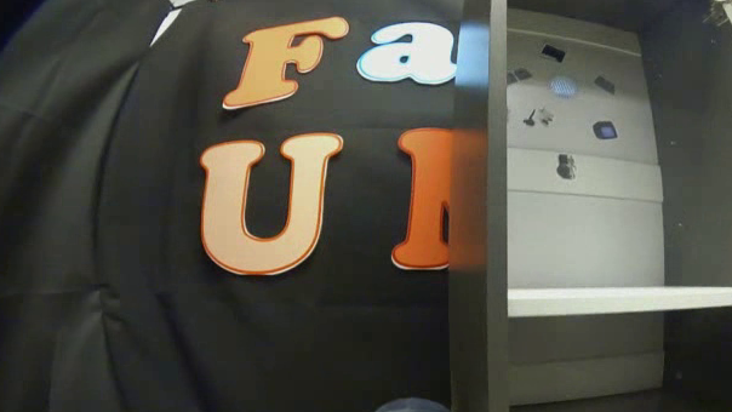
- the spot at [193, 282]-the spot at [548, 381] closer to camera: The spot at [548, 381]
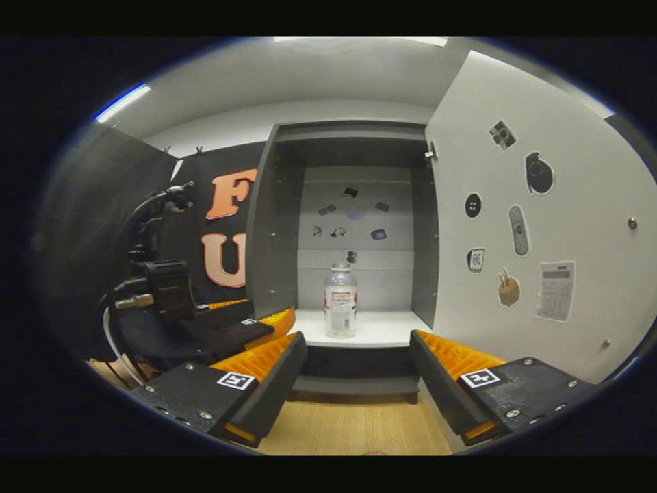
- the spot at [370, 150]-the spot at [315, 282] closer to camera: The spot at [370, 150]
